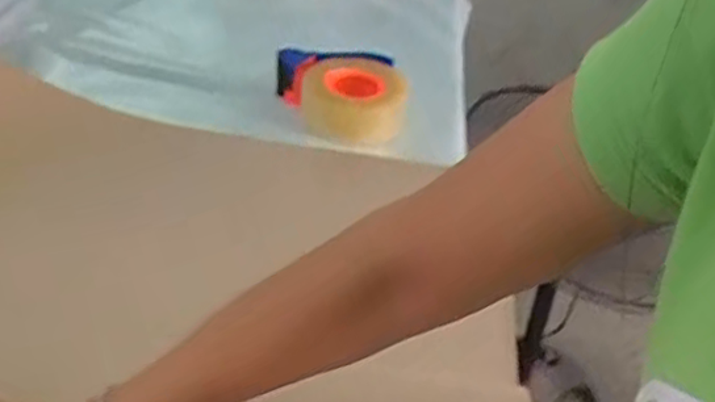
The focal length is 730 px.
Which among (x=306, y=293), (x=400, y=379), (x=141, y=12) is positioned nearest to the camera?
(x=306, y=293)

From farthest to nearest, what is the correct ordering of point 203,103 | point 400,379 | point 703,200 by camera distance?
point 203,103, point 400,379, point 703,200

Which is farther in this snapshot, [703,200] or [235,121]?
[235,121]

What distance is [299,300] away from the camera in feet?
1.278

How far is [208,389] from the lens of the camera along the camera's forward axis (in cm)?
41.1

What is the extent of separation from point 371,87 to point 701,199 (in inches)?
24.38

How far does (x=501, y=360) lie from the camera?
1.831ft

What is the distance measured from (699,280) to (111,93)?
780 millimetres

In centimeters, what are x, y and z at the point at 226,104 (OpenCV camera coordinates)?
(-18.1, -13.4, 101.0)

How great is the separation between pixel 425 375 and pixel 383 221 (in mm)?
203

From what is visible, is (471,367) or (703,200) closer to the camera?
(703,200)

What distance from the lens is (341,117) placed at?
861mm

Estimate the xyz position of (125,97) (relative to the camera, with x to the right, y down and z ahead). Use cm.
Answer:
(-28.6, -12.7, 89.9)

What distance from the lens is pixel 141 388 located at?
16.86 inches

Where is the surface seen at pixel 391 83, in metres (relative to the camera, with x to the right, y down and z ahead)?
(0.039, -0.136, 0.845)

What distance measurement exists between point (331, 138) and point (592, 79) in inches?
23.36

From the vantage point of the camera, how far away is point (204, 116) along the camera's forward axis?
98.0 cm

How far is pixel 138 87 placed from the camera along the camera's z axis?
0.909m

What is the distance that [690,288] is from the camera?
257mm

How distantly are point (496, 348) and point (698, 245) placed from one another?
321mm

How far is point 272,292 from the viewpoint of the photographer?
0.399 metres

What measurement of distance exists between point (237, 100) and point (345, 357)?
0.689 m

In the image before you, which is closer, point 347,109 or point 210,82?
point 347,109
